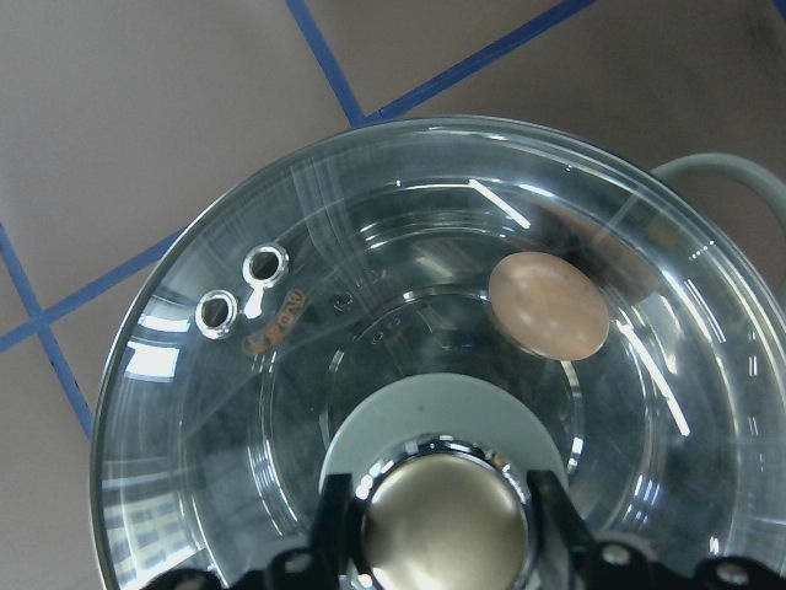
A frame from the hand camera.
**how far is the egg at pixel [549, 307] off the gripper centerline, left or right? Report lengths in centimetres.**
5.4 cm right

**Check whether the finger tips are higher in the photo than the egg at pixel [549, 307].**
no

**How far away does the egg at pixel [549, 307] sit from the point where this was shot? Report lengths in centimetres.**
about 24.5 cm

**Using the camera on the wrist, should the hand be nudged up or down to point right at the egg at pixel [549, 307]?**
up

